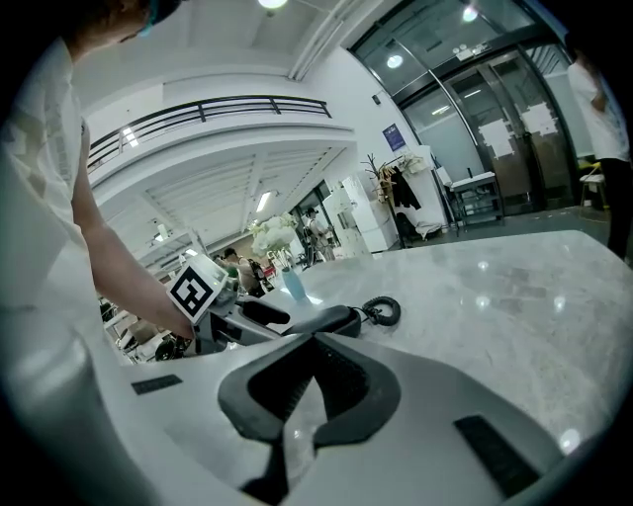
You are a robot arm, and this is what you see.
distance from the point at x=366, y=144 to the handset @ x=321, y=321?
=> 316.3cm.
Tell me how far into the scene the handset @ x=321, y=321 sits, measured from the camera.
=> 22.1cm.
The point at x=405, y=225 and the point at x=193, y=302: which of them is farther from the lens?
=> The point at x=405, y=225.
How far is the point at x=405, y=225 located from the point at x=291, y=308?
=> 253.1cm.
How far is the point at x=349, y=189 from me, looking through this camera?
=> 264.1cm.
How far does the camera sit from the point at x=426, y=357?
=> 13.9cm.
Depth of the point at x=366, y=144 from the viewer?
=> 231.9cm.
Identify the one closer to the camera: the point at x=179, y=304 or the point at x=291, y=308.
=> The point at x=179, y=304.
